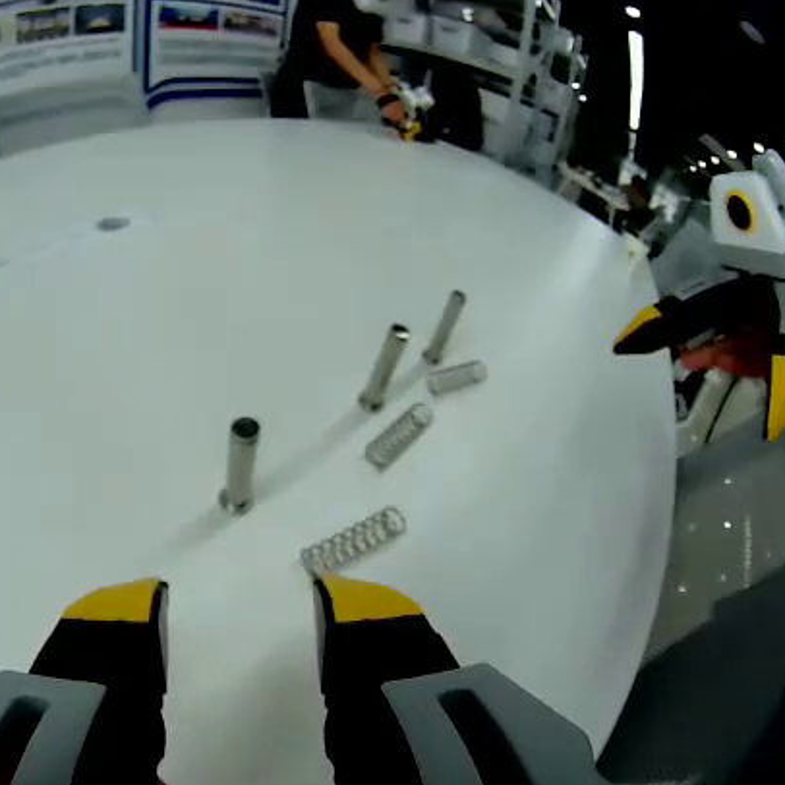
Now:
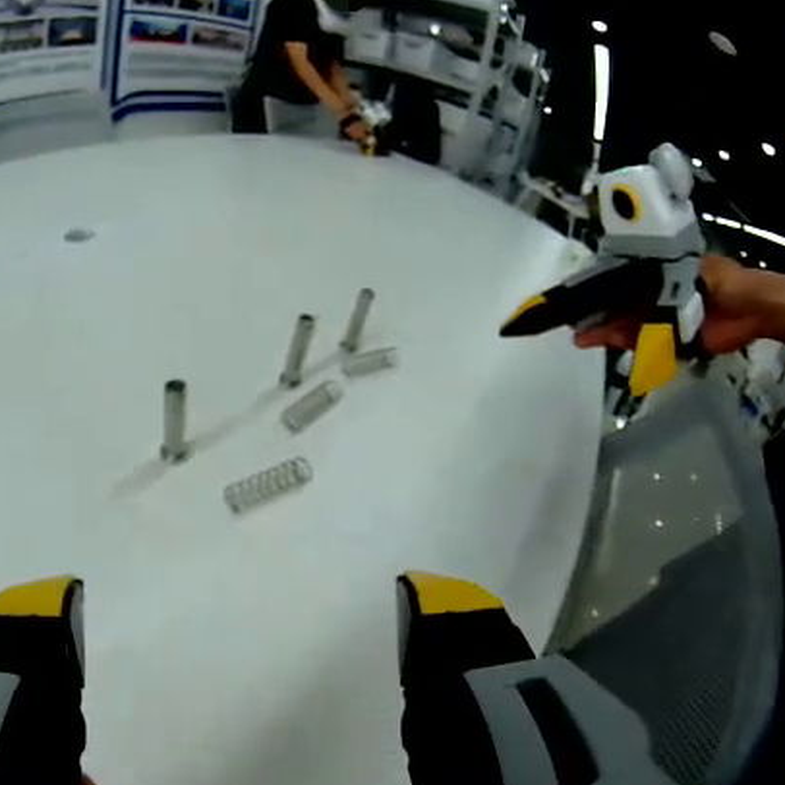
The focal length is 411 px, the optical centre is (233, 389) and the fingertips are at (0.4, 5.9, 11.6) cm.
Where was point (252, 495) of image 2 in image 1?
[334, 558]
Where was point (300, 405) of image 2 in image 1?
[387, 437]
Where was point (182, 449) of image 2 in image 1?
[247, 498]
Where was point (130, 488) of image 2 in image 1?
[186, 541]
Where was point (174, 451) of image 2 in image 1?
[237, 500]
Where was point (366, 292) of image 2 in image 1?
[456, 296]
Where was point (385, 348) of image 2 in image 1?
[471, 361]
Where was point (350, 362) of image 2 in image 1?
[435, 377]
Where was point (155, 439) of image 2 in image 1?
[214, 485]
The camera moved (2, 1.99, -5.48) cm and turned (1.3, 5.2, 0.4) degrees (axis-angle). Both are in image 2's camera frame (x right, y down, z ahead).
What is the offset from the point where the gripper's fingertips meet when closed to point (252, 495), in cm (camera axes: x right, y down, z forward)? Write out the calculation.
In image 1: (334, 558)
Lens distortion: too large to triangulate
Depth ≈ 22.9 cm
Right of the camera ≈ 1.1 cm
Down from the camera ≈ 6.1 cm
Offset = (right, down, depth) - fingertips = (1.1, 6.1, 22.9) - (0.4, 5.9, 11.6) = (0.7, 0.2, 11.3) cm
Would closing now pinch that exact spot? no
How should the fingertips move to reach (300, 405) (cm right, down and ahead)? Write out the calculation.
In image 1: (387, 437)
Lens distortion: too large to triangulate
Depth ≈ 27.8 cm
Right of the camera = (x - centre x) · depth / focal length = (300 - 233) · 27.8 / 411 = 4.5 cm
Down from the camera = (y - centre y) · depth / focal length = (405 - 389) · 27.8 / 411 = 1.1 cm
Offset = (right, down, depth) - fingertips = (4.5, 1.1, 27.8) - (0.4, 5.9, 11.6) = (4.1, -4.8, 16.2) cm
Would closing now pinch that exact spot? no
